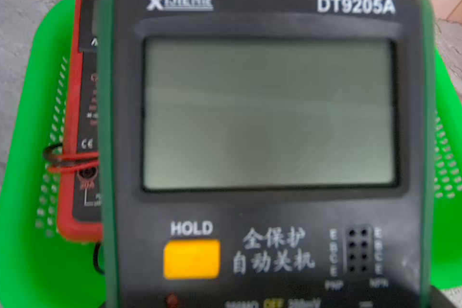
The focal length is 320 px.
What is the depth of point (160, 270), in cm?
6.6
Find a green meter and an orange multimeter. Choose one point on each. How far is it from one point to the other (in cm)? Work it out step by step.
Green meter: at (266, 74), depth ≈ 7.0 cm
Orange multimeter: at (81, 199), depth ≈ 19.7 cm
Offset across the image ≈ 12.8 cm
Depth offset = 19.7 - 7.0 = 12.7 cm
Total distance = √(offset across the image² + depth offset²) = √(12.8² + 12.7²) = 18.0 cm
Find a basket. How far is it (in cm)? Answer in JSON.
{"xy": [49, 284], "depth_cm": 19.5}
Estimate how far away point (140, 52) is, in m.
0.066
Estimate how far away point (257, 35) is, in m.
0.070
